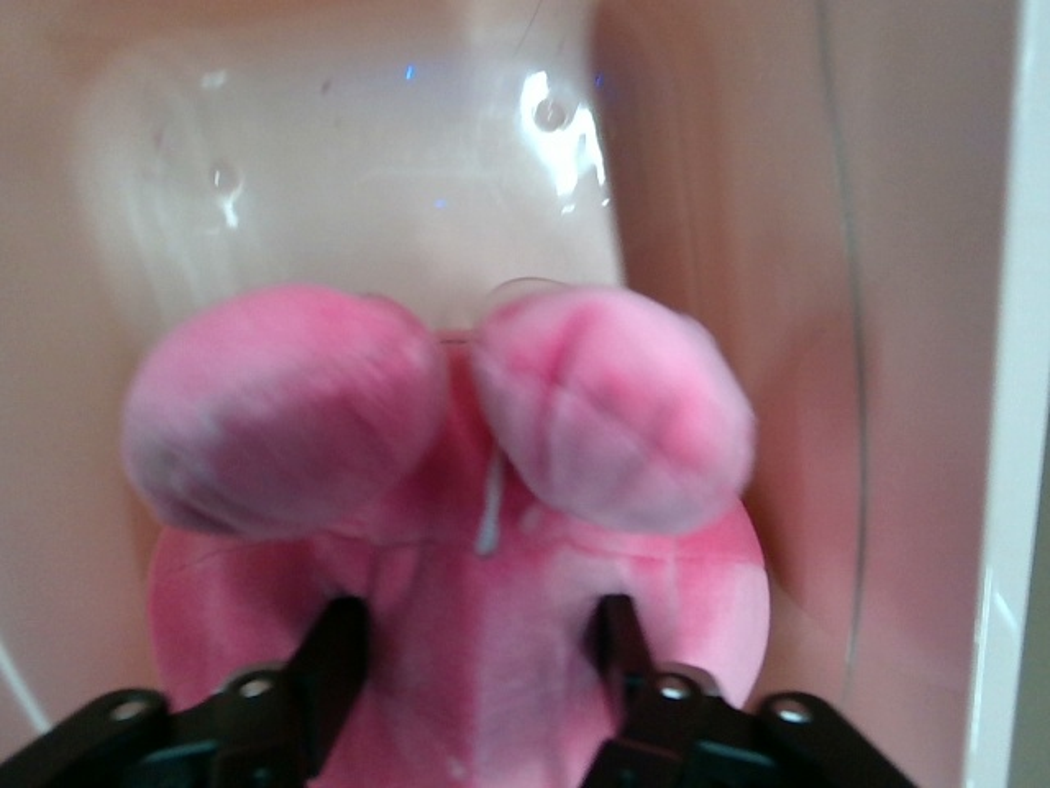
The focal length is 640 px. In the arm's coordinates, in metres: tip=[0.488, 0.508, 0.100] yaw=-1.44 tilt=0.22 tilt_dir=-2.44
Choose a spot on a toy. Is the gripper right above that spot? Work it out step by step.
Toy: pixel (493, 560)
Spot straight below the gripper: (487, 627)
Offset right in the picture ~ 0.002 m
Offset up in the picture ~ 0.023 m
Picture right, in the arm's axes = (cos(yaw), sin(yaw)) = (cos(-1.44), sin(-1.44)) = (0.130, -0.991)
Picture up, in the arm's axes = (-sin(yaw), cos(yaw)) = (0.991, 0.130)
Move = offset right * picture right + offset up * picture up = 0.002 * (0.130, -0.991) + 0.023 * (0.991, 0.130) = (0.023, 0.001) m
New position = tip + move = (0.488, 0.508) + (0.023, 0.001) = (0.511, 0.509) m
Length of the move = sqrt(0.023**2 + 0.001**2) = 0.023 m
Lined up (within 0.02 m)? 0.023 >= 0.02, so no
